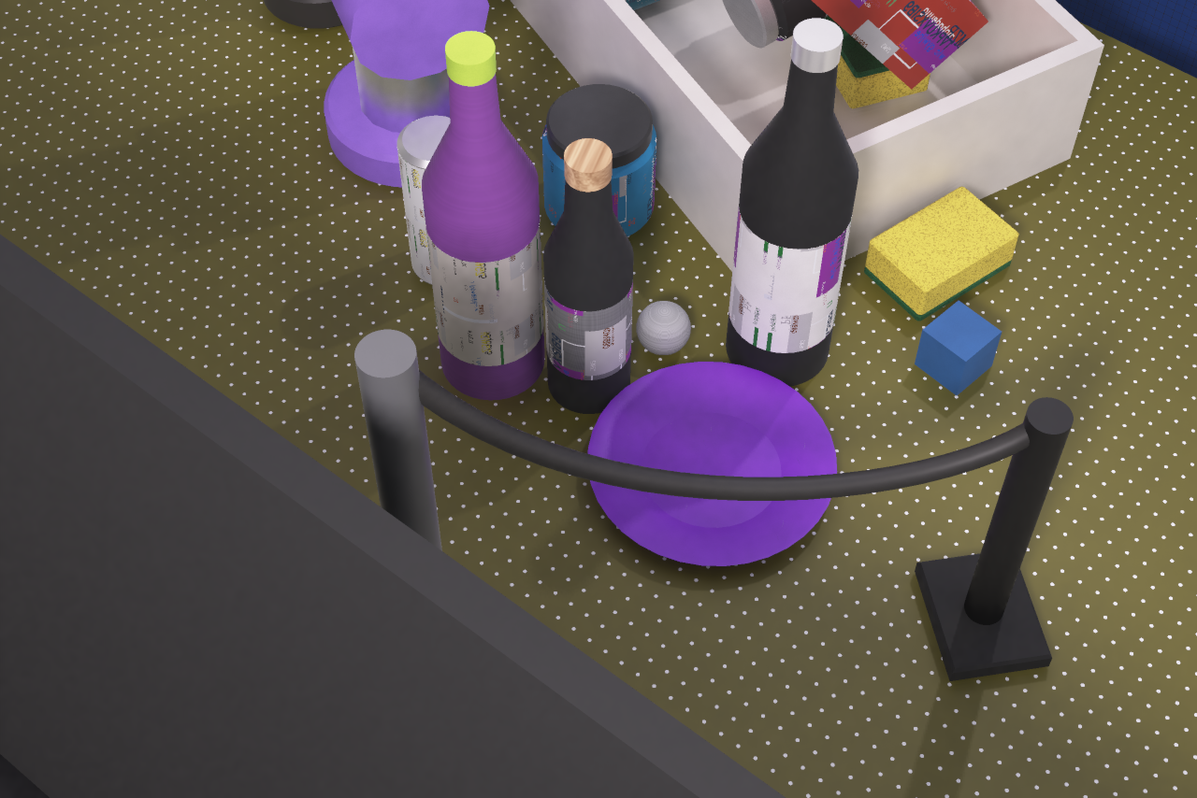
The spot at x=1083, y=13 or the ball at pixel x=663, y=328, farther from camera? Answer in JSON. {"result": "spot at x=1083, y=13"}
The sponge at pixel x=940, y=253 or the bottle at pixel x=483, y=235, farther from camera? Answer in JSON. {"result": "sponge"}
Length of the straight line joining the bottle at pixel x=483, y=235 and the ball at pixel x=663, y=328? Give it in cm. Answer in JSON. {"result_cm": 19}
Estimate the camera's range to the jar at pixel x=625, y=138. Give it in cm. Answer in JSON. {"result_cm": 131}
The spot at x=629, y=96 is how far from the camera? Give it in cm. Answer in JSON. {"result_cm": 134}
Guess how far the spot at x=960, y=48 is from the lens. Give it in cm. Answer in JSON. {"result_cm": 148}
How far is the spot at x=415, y=257 from me, looking through this camera? Give it in cm. Answer in JSON. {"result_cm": 133}
